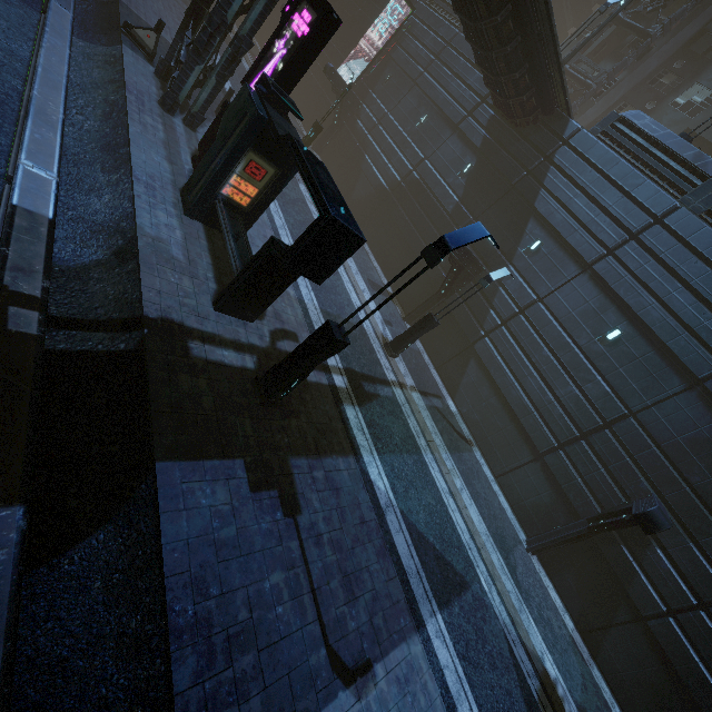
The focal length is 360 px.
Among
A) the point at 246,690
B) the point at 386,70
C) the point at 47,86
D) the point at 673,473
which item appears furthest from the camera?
the point at 386,70

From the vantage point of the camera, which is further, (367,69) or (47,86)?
(367,69)

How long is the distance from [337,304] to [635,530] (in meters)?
13.8

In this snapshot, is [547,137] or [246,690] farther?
[547,137]

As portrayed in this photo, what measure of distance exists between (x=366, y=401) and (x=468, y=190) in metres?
15.0

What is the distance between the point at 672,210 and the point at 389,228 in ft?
45.5

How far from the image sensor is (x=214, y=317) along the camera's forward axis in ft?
27.5

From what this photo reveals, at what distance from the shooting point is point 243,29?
1161 cm

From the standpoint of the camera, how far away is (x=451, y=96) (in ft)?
72.0

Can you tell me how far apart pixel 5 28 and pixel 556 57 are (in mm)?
19540

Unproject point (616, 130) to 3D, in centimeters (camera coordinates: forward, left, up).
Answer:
(1644, -1205, 1040)

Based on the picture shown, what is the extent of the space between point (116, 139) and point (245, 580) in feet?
39.1

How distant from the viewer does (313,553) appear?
21.8 ft

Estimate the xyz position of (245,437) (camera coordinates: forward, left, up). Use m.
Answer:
(7.02, 2.18, -1.61)

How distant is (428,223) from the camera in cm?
2098

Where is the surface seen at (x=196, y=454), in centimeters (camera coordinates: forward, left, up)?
(605, 271, -167)

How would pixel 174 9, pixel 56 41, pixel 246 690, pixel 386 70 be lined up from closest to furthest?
pixel 246 690, pixel 56 41, pixel 174 9, pixel 386 70

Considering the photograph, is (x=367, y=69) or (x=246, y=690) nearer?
(x=246, y=690)

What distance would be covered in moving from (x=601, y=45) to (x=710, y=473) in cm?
3793

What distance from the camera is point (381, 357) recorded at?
14445mm

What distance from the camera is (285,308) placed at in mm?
11031

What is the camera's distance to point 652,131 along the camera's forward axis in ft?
50.9

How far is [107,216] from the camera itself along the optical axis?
851 centimetres
